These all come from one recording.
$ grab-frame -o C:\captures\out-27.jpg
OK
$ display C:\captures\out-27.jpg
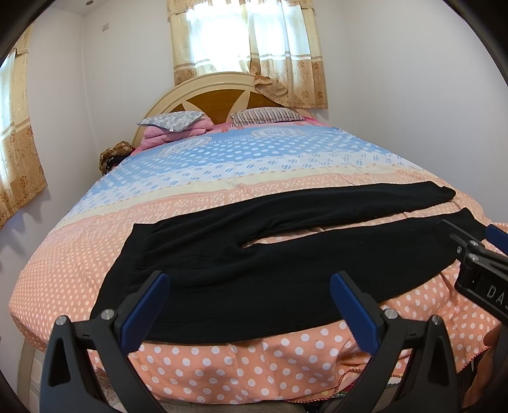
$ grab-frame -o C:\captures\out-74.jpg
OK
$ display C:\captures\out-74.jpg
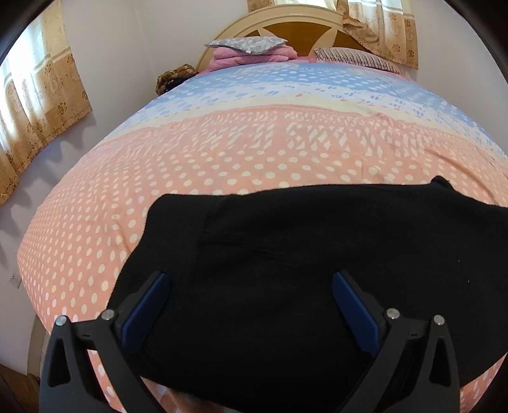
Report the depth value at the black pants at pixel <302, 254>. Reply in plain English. Roughly 11.1cm.
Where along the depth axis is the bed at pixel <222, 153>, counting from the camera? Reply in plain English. It's roughly 22.6cm from the lens.
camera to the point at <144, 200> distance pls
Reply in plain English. Close to 17.8cm.
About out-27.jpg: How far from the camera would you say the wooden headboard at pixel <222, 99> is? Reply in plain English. Around 160.5cm.
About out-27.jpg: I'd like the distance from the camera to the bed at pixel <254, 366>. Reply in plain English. That's 17.1cm.
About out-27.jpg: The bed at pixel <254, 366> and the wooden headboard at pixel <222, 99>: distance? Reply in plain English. approx 194.1cm
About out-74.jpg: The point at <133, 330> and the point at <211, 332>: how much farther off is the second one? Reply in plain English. That's about 2.6cm.
